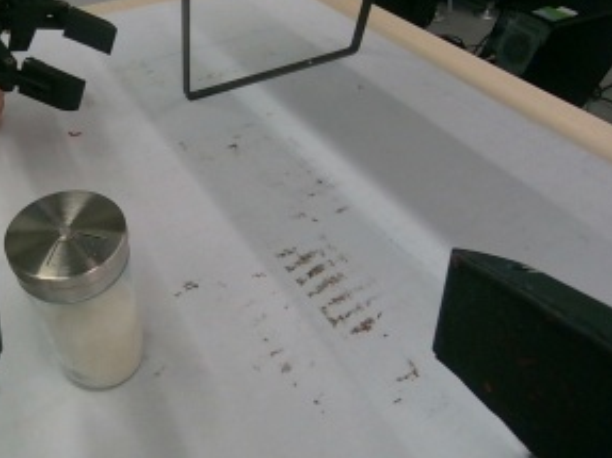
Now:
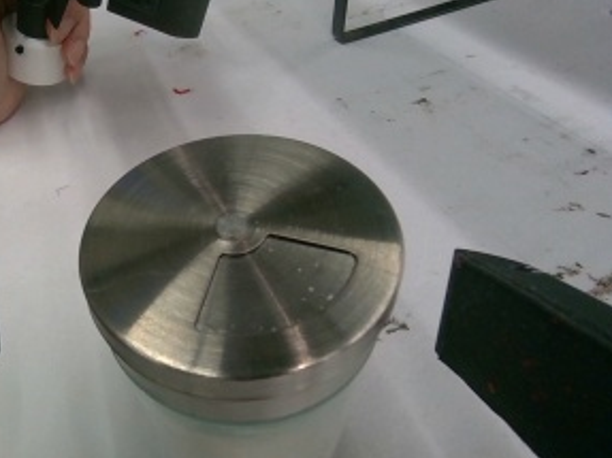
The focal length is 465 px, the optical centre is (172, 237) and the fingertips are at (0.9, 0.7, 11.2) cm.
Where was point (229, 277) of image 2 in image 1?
[66, 249]
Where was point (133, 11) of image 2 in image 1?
[34, 95]
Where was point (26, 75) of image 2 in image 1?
out of view
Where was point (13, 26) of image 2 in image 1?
out of view
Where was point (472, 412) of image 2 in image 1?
[222, 328]
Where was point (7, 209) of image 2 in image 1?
out of view
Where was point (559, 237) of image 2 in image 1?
[289, 233]
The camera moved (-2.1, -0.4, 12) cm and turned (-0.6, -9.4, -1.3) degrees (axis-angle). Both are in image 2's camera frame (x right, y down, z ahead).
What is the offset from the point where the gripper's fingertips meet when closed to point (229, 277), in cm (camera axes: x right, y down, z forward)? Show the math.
Same point in image 1: (66, 249)
Lens distortion: small
Corrected for the turn = (66, 249) rotated by (0.6, 9.4, 1.3) degrees = (144, 242)
Disparity in x = 144 - 229 = -85 px
Pixels from centre = 144 - 172 = -28 px
Depth = (focal length * move right - pixels from centre * move ahead) / disparity = (465 * (-2.1) - (-28) * 12) / (-85) = (-976.5 - (-336)) / (-85) = -640.5 / (-85) = 7.5 cm
Right of the camera = (x - centre x) * depth / focal length = (229 - 172) * 7.5 / 465 = 0.9 cm
Down from the camera = (y - centre y) * depth / focal length = (277 - 237) * 7.5 / 465 = 0.6 cm
Offset = (right, down, depth) - fingertips = (0.9, 0.6, 7.5) - (0.9, 0.7, 11.2) = (0.0, -0.1, -3.7) cm
Would the fingertips close on that exact spot? maybe
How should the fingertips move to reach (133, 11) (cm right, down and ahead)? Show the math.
Same point in image 1: (34, 95)
Lens distortion: small
Corrected for the turn = (34, 95) rotated by (0.6, 9.4, 1.3) degrees = (117, 92)
Disparity in y = 92 - 11 = 81 px
Pixels from centre = 92 - 237 = -145 px
Depth = (focal length * move down - pixels from centre * move ahead) / disparity = (465 * (-0.4) - (-145) * 12) / 81 = (-186 - (-1740)) / 81 = 1554 / 81 = 19.2 cm
Right of the camera = (x - centre x) * depth / focal length = (133 - 172) * 19.2 / 465 = -1.6 cm
Down from the camera = (y - centre y) * depth / focal length = (11 - 237) * 19.2 / 465 = -9.3 cm
Offset = (right, down, depth) - fingertips = (-1.6, -9.3, 19.2) - (0.9, 0.7, 11.2) = (-2.5, -10.0, 8.0) cm
Would the fingertips close on that exact spot? no
